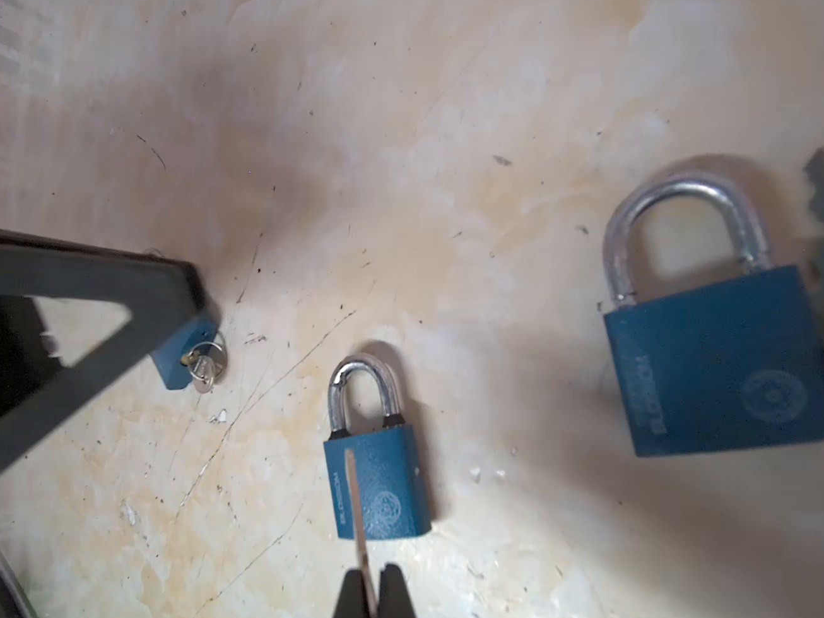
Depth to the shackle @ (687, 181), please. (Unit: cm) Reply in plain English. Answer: The range from the camera to the shackle @ (687, 181) is 10.3 cm.
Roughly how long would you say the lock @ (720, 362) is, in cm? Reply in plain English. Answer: The longest measurement of the lock @ (720, 362) is around 6.3 cm.
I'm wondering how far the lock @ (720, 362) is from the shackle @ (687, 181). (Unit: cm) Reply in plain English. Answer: The shackle @ (687, 181) and the lock @ (720, 362) are 4.2 cm apart.
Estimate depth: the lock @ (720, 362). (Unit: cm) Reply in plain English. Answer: The lock @ (720, 362) has a depth from the camera of 9.2 cm.
